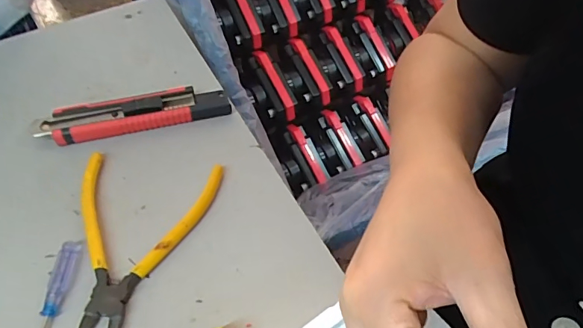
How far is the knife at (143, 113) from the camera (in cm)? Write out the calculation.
Edges: (33, 133), (228, 97)
Physical span parallel to the image plane ≈ 17.6 cm
Apparent span = sqrt((228 - 33)^2 + (133 - 97)^2) = 198 px
Focal length ≈ 430 px
Distance from the camera = focal length * physical span / apparent span = 430 * 17.6 / 198 = 38.2 cm
